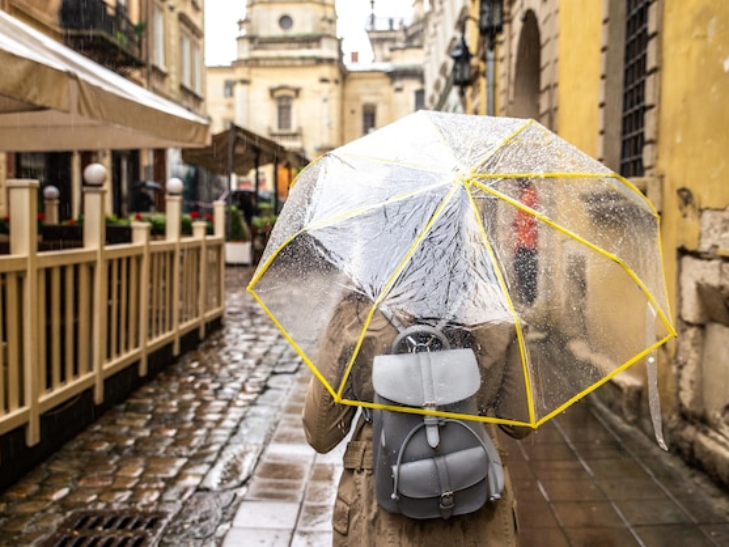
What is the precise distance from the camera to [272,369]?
25.8 feet

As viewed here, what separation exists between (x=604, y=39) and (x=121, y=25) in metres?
15.9

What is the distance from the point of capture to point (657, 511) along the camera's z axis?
427 cm

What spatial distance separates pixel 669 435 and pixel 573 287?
3746mm

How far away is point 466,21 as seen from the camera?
17.3 meters

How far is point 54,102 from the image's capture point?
5013 mm

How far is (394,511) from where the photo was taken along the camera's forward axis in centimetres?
208

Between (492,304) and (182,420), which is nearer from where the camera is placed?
(492,304)

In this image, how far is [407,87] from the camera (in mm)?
55893

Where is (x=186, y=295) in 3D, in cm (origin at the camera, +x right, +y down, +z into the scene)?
(-198, 24, 850)

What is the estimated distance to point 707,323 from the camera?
5.13 metres

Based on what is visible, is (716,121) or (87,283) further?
(87,283)

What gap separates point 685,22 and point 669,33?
0.33 meters

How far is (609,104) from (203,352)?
4992mm

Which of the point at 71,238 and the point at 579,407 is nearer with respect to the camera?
the point at 579,407

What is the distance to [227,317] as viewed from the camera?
36.9 ft

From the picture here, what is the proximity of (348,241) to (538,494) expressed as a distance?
2.92 metres

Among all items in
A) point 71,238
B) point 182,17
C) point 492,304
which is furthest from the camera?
point 182,17

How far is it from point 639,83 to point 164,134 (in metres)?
4.22

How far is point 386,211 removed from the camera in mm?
2176

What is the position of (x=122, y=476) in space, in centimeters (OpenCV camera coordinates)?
(-151, 127, 475)

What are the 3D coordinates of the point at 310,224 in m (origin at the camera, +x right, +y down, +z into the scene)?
(-0.16, -0.14, 2.25)

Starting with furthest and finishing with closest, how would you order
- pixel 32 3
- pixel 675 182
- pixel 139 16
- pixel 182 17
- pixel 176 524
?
pixel 182 17 > pixel 139 16 > pixel 32 3 > pixel 675 182 > pixel 176 524
